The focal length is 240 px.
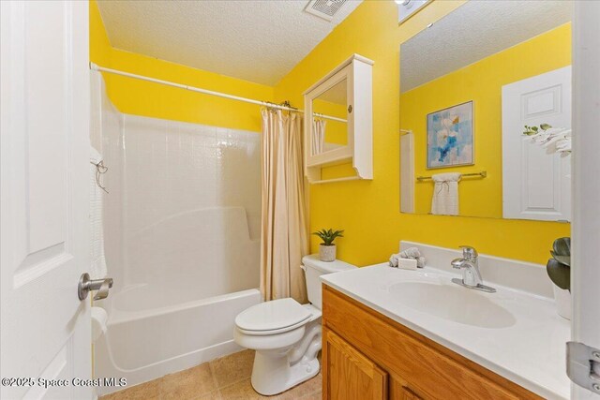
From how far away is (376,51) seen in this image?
134 cm

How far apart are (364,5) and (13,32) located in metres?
1.60

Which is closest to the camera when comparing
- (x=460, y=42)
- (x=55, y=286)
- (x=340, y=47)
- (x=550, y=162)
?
(x=55, y=286)

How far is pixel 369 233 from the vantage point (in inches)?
55.1

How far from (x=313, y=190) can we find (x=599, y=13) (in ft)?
5.53

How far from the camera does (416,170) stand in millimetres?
1148

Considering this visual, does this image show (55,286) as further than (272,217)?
No

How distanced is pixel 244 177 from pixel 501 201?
205 centimetres

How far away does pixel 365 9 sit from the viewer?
140 cm

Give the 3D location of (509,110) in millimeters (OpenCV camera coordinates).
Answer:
(760, -326, 853)

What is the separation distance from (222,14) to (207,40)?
0.32m

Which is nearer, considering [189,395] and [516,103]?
[516,103]

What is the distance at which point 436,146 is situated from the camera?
1.07m

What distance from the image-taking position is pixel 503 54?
0.87 metres

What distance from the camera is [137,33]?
1705 mm

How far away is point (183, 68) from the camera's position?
2141mm

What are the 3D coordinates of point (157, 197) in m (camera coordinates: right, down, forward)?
(-1.24, -0.02, 2.04)

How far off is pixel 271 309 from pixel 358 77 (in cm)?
146

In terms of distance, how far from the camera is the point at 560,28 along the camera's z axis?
750 mm

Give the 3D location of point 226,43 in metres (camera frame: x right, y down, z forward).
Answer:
(-0.57, -1.21, 1.81)

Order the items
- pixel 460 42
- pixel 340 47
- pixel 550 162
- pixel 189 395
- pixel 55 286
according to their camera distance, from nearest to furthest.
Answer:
pixel 55 286, pixel 550 162, pixel 460 42, pixel 189 395, pixel 340 47

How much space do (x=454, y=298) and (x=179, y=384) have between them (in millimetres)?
1606

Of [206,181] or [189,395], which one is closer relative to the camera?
[189,395]
